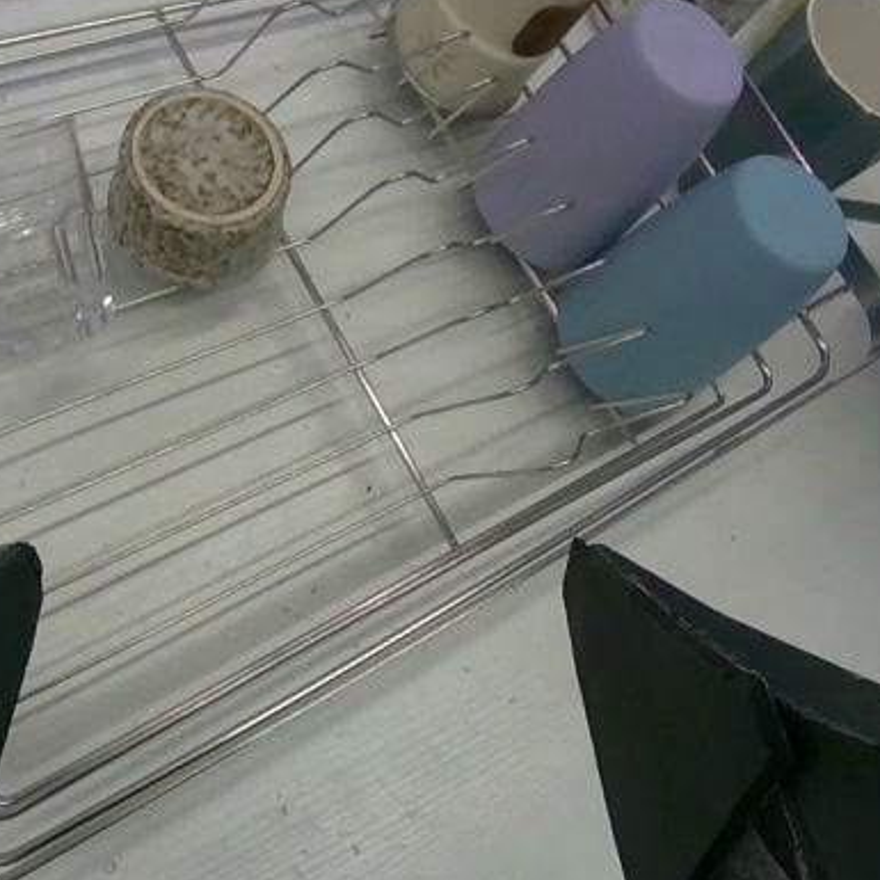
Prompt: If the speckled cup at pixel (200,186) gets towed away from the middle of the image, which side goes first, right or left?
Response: left

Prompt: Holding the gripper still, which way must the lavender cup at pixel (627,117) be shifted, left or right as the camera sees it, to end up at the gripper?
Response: left

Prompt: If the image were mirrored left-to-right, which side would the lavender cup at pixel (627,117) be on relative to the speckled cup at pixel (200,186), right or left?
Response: left

